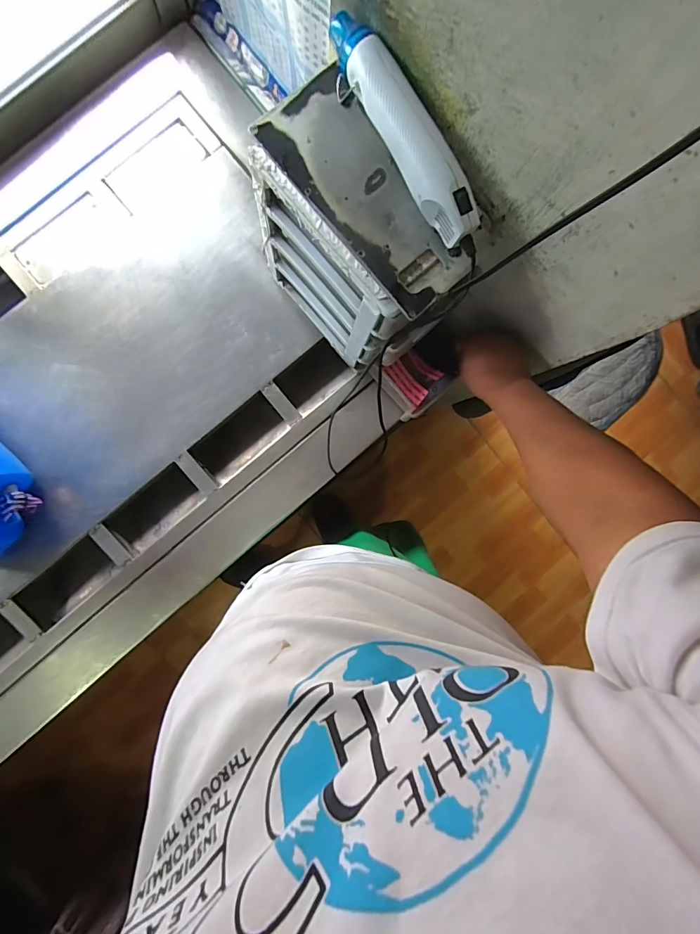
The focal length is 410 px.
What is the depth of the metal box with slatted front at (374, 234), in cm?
52.0
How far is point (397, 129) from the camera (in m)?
0.357
